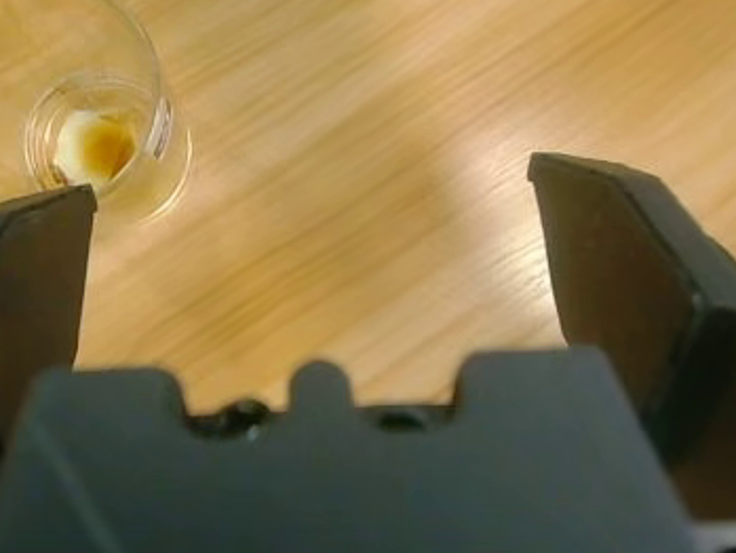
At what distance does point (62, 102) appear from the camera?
0.24 metres

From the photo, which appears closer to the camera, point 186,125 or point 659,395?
point 659,395

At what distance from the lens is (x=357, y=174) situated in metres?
0.26

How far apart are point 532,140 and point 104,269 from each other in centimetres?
18.6

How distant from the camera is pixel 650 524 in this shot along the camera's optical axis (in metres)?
0.05

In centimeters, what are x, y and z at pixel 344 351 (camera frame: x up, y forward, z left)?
(-3.0, 25.9, 1.0)

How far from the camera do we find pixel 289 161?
25.5 centimetres

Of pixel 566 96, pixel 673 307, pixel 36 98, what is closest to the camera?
pixel 673 307

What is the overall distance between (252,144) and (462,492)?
222mm

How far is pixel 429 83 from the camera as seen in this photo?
264 mm

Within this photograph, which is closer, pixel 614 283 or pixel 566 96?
pixel 614 283

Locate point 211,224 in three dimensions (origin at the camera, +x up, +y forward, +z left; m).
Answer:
(0.021, 0.250, 0.064)

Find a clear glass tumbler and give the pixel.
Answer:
(39,96)

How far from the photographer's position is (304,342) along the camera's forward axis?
25.6 centimetres

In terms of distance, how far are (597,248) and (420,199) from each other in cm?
16.2

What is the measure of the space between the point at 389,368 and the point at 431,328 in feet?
0.08

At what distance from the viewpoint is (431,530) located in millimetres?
47

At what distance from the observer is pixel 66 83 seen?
0.783 feet
